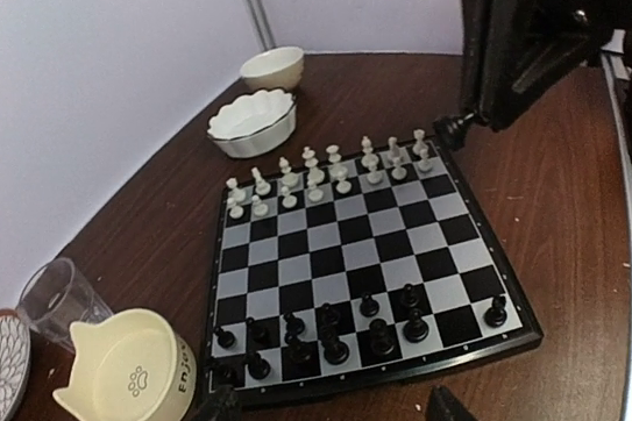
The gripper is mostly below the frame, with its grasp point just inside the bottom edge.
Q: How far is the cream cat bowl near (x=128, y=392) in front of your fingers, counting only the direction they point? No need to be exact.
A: 5 in.
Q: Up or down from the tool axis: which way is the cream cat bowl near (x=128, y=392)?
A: Down.
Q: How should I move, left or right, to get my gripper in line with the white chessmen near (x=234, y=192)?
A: Left.
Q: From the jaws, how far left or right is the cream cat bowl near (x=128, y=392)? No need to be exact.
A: Left: 8 in.
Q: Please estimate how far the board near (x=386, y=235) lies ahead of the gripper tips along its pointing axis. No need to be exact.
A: 10 in.
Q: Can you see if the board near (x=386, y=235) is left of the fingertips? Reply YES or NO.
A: NO.
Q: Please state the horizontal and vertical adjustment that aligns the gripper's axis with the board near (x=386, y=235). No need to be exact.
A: Right: 2 in; down: 4 in.
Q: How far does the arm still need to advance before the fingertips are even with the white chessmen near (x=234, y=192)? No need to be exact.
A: 14 in.
